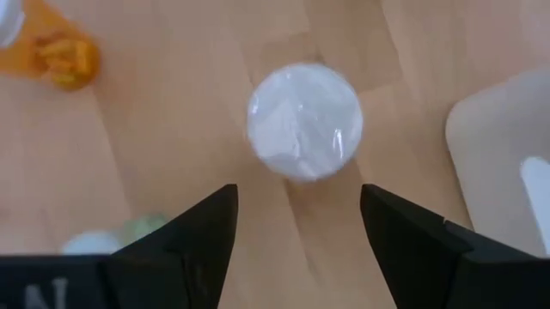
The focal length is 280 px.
Relative to the gripper, where exactly is the white cap near 304,108: left/right, above/below, ahead/behind? -> Right 1 millimeter / up 34 millimeters / forward 10 millimeters.
Relative to the gripper, where exactly is the bottle near 48,51: left/right, above/below, ahead/behind? -> Left 123 millimeters / up 55 millimeters / forward 50 millimeters.
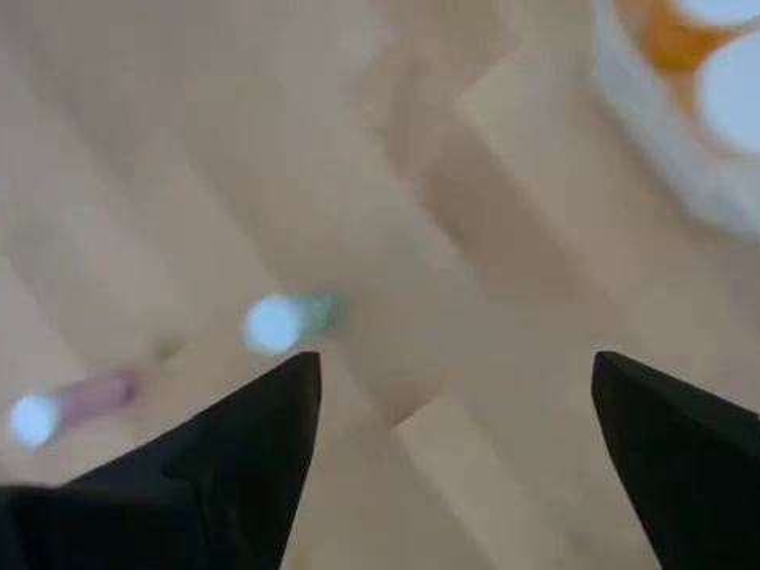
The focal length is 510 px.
Relative to the gripper, where exactly is the round white cap near 35,414: left/right, above/below, ahead/behind? -> Left 206 millimeters / down 101 millimeters / forward 127 millimeters.
Relative to the gripper, where exactly is the bottle near 689,26: left/right, above/below, ahead/behind? -> Right 97 millimeters / up 80 millimeters / forward 123 millimeters.
